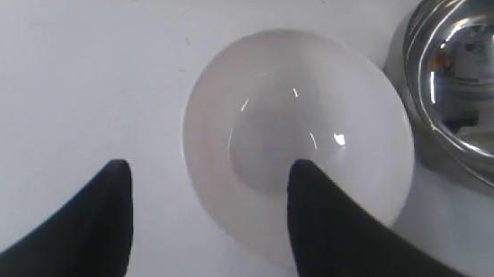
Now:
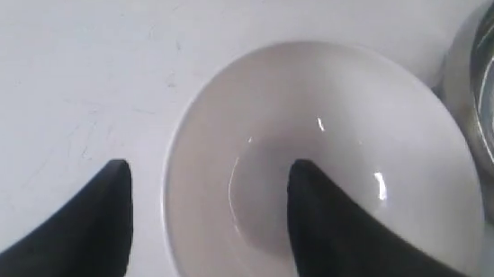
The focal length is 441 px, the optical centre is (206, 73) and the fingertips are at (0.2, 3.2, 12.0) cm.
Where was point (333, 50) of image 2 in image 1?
[307, 37]
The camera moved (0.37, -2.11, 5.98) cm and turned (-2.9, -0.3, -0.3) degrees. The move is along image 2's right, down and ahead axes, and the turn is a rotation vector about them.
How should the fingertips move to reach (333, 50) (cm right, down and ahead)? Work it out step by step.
Match in image 1: (307, 37)
Lens distortion: small
Corrected for the turn = (307, 37) rotated by (2.9, 0.3, 0.3) degrees = (310, 15)
Shift in y = 15 - 50 = -35 px
Pixels from centre = 15 - 73 = -58 px
Depth = (focal length × move down - pixels from centre × move ahead) / shift = (441 × (-2.11) - (-58) × 5.98) / (-35) = (-930.51 - (-346.84)) / (-35) = -583.67 / (-35) = 16.7 cm
Right of the camera = (x - centre x) × depth / focal length = (333 - 206) × 16.7 / 441 = 4.8 cm
Down from the camera = (y - centre y) × depth / focal length = (50 - 73) × 16.7 / 441 = -0.9 cm
Offset = (right, down, depth) - fingertips = (4.8, -0.9, 16.7) - (0.2, 3.2, 12.0) = (4.6, -4.1, 4.7) cm
Between the fingers? no
